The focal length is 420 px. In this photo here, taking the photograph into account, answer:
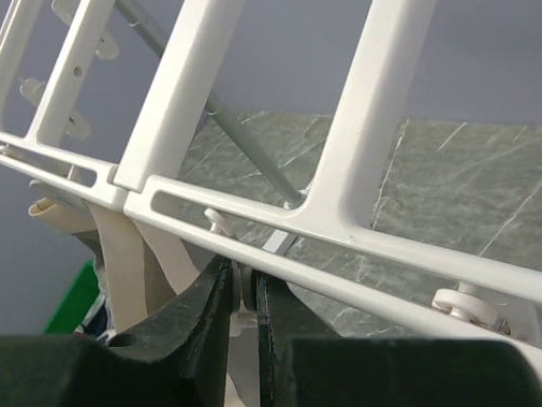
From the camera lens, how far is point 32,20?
26.8cm

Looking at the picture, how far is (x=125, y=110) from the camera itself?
933mm

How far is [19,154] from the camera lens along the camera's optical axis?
238 mm

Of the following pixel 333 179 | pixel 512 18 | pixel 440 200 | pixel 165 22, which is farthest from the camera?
pixel 165 22

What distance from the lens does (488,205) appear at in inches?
21.00

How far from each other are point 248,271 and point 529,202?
494 millimetres

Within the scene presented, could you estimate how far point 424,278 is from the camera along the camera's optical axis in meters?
0.526

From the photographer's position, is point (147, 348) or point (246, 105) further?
point (246, 105)

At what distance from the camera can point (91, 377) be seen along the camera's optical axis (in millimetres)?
31

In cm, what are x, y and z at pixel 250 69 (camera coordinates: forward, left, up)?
(83.9, 4.1, 26.6)

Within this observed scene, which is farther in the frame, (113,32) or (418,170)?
(113,32)

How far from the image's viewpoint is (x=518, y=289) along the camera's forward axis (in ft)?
0.249

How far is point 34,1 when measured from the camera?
0.879 ft

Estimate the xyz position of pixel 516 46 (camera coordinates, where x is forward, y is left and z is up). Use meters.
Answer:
(0.491, -0.283, 0.180)

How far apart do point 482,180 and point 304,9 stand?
0.351 meters

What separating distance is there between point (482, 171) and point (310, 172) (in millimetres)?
277

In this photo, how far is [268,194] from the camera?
0.770 meters

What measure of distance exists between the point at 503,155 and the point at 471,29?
16.9 cm

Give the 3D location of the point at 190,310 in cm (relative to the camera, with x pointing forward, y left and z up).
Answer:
(9.1, 1.8, -2.3)

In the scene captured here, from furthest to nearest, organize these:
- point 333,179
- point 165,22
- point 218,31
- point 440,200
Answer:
point 165,22 > point 440,200 > point 218,31 > point 333,179

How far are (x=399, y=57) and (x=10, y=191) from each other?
2.890ft

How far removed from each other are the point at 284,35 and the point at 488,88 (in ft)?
1.059

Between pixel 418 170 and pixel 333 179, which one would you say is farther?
pixel 418 170
